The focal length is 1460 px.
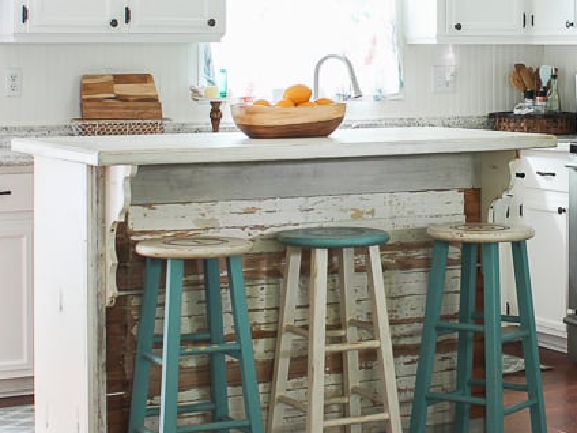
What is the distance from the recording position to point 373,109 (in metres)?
6.66

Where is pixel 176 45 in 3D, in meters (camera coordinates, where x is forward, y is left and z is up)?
(6.14, 0.47, 0.72)

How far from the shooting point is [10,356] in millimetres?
5368

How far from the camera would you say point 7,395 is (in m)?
5.43

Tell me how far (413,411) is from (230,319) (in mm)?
609

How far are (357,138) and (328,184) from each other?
16 cm

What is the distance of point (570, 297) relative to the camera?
5.91 m

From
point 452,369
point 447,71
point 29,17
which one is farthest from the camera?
point 447,71

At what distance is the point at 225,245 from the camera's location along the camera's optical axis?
3906mm

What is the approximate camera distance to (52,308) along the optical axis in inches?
168

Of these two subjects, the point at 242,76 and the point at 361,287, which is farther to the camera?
the point at 242,76

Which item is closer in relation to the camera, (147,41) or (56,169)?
(56,169)

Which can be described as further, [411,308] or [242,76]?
[242,76]

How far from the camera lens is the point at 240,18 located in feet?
20.8

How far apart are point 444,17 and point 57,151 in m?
2.80

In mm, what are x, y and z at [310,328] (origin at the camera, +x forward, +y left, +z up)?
(4054, -62, -309)

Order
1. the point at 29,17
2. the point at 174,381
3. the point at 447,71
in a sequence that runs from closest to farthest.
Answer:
the point at 174,381 → the point at 29,17 → the point at 447,71

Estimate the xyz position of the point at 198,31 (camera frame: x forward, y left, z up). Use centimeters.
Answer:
(593, 37, 75)

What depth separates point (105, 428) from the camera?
13.5 feet

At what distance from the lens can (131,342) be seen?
13.6 feet

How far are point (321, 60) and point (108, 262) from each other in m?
2.52

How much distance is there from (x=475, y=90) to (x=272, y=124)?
9.06 ft

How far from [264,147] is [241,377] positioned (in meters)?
0.64
